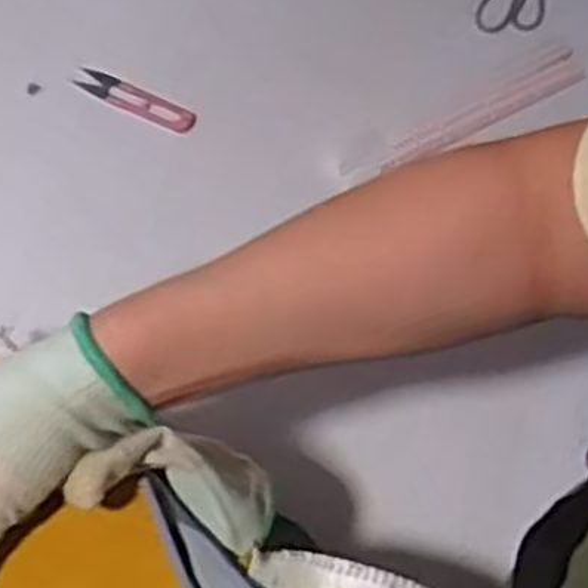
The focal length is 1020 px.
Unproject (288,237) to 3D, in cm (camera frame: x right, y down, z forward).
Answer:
(-0.2, -2.3, 41.5)

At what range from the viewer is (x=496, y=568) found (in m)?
0.655

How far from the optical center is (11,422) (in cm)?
38.6

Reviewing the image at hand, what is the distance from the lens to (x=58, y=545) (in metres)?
0.418

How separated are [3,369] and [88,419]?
3.8 centimetres

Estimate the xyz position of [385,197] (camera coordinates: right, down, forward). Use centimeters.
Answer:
(3.8, -4.0, 42.2)

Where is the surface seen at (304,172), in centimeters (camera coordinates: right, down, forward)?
(0.8, -9.3, 76.9)

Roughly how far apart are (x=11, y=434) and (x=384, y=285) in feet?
0.507

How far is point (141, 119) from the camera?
773 millimetres

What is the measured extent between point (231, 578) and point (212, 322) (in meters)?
0.113

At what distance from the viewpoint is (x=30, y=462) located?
15.31 inches

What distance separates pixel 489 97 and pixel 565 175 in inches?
16.57

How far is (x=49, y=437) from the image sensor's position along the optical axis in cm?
39.1

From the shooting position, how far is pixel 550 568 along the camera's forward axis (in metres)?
0.484

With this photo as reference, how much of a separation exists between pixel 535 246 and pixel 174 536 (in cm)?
18.9

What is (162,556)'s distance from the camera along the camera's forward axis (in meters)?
0.426

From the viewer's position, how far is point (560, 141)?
1.374 ft
